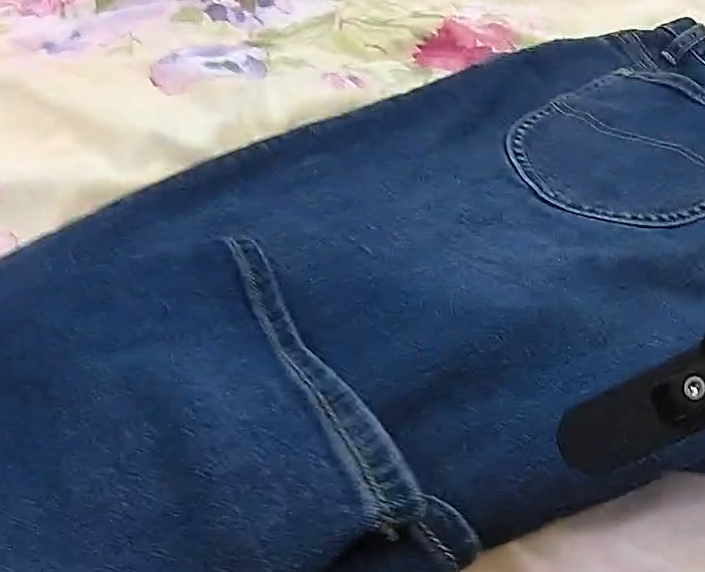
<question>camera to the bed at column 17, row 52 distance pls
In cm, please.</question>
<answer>approximately 47.1 cm</answer>
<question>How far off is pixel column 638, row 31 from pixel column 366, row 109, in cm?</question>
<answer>approximately 23.0 cm</answer>
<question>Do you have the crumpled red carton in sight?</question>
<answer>nope</answer>
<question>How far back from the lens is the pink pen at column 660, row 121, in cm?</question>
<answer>The camera can't see the pink pen from here.</answer>
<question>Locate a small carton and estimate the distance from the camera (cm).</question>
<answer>I can't spot any small carton.</answer>
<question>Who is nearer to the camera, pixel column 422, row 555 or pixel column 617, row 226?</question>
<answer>pixel column 422, row 555</answer>
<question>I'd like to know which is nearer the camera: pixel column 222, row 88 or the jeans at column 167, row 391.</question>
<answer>the jeans at column 167, row 391</answer>
